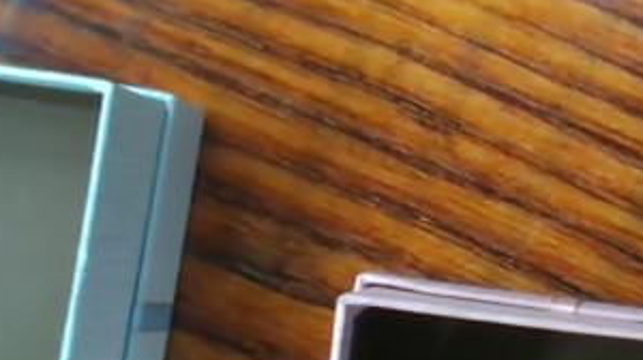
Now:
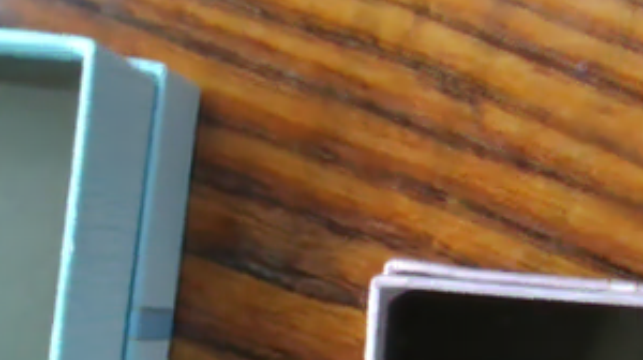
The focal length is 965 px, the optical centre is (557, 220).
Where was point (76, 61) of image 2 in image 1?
[96, 94]
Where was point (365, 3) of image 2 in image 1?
[354, 42]
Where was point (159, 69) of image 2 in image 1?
[169, 99]
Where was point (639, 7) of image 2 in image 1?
[597, 57]
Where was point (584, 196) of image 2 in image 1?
[540, 222]
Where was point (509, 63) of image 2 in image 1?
[479, 101]
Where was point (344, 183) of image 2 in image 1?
[328, 200]
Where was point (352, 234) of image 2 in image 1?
[334, 245]
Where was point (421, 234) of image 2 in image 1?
[394, 248]
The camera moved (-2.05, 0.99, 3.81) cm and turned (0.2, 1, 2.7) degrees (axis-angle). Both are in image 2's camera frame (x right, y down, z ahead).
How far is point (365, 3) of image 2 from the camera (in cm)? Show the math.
Same point in image 1: (354, 42)
Lens distortion: small
Without the rotation = (354, 42) rotated by (-0.2, -1, -2.7) degrees = (328, 55)
Parallax in y = 55 - 3 = 52 px
Pixels from centre = 55 - 220 = -165 px
Depth = (focal length × move down - pixels from centre × move ahead) / parallax = (965 × 0.99 - (-165) × 3.81) / 52 = (955.35 - (-628.65)) / 52 = 1584 / 52 = 30.5 cm
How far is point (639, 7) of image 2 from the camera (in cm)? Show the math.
Same point in image 1: (597, 57)
Lens distortion: small
Without the rotation = (597, 57) rotated by (-0.2, -1, -2.7) degrees = (572, 59)
Parallax in x = 572 - 639 = -67 px
Pixels from centre = 572 - 557 = 15 px
Depth = (focal length × move right - pixels from centre × move ahead) / parallax = (965 × (-2.05) - 15 × 3.81) / (-67) = (-1978.25 - 57.15) / (-67) = -2035.4 / (-67) = 30.4 cm
